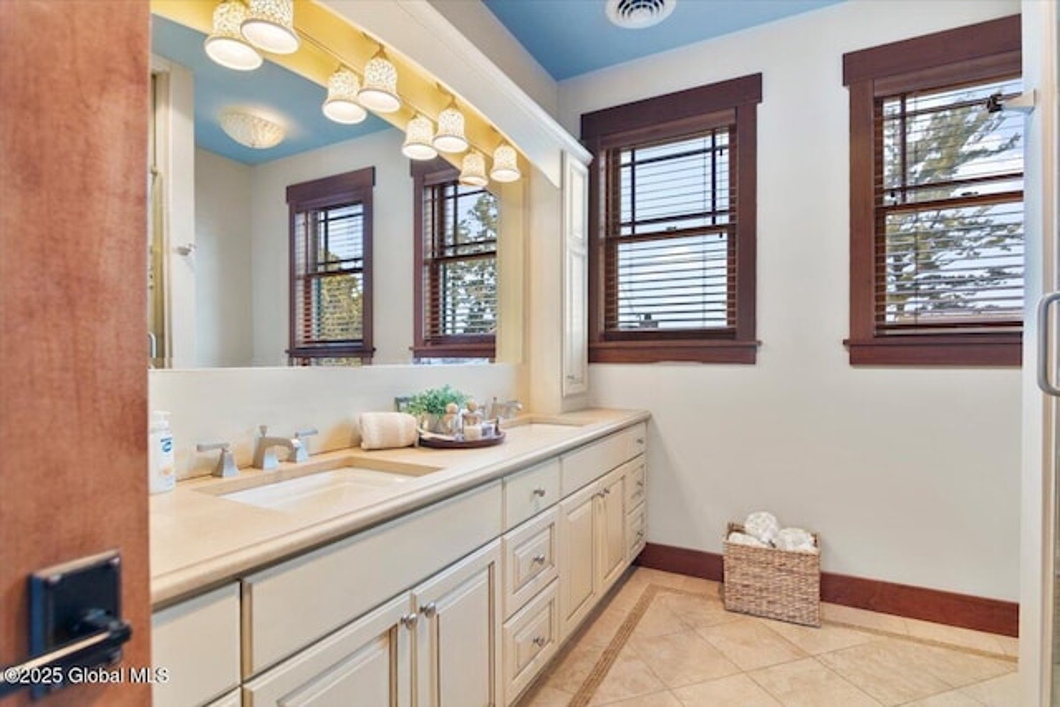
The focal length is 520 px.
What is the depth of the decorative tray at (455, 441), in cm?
182.2
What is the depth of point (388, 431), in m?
1.78
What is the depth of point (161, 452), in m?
1.17
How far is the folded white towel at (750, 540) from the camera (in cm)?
246.5
